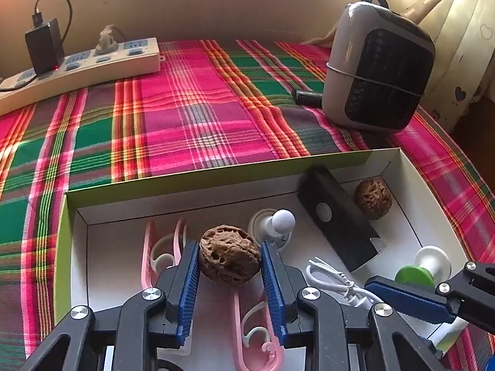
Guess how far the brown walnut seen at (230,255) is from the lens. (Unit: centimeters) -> 10.3 cm, roughly.
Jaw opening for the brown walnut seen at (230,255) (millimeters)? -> The brown walnut seen at (230,255): about 28 mm.
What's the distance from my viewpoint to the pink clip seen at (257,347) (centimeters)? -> 9.7 cm or so.
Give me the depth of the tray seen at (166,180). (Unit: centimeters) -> Roughly 12.3 cm.
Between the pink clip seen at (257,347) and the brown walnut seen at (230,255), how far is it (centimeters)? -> Close to 4.9 cm.
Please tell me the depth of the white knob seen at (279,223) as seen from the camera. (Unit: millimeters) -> About 116 mm from the camera.
